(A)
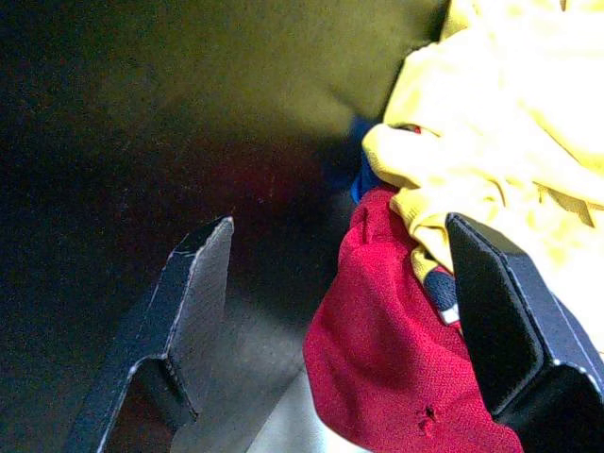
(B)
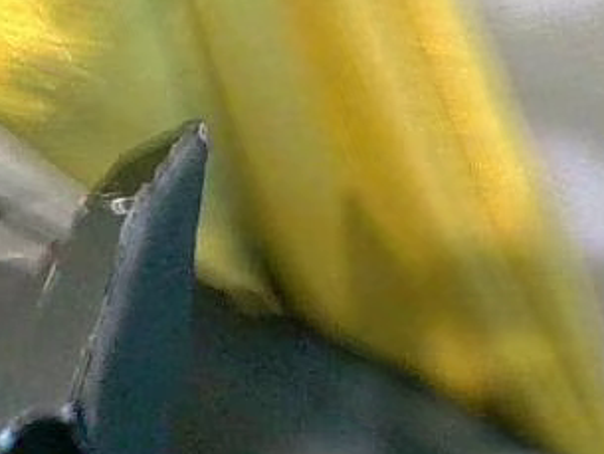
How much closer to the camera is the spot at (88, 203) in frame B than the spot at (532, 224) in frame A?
0.11 meters

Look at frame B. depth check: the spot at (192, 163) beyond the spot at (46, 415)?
yes

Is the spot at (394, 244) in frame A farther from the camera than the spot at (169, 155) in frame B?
yes

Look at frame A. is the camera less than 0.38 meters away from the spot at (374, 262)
yes

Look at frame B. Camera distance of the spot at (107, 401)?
~0.07 meters

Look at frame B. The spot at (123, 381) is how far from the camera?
~0.08 meters

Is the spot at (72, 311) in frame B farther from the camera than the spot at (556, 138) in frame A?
no

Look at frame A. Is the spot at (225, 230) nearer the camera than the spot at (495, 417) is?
no

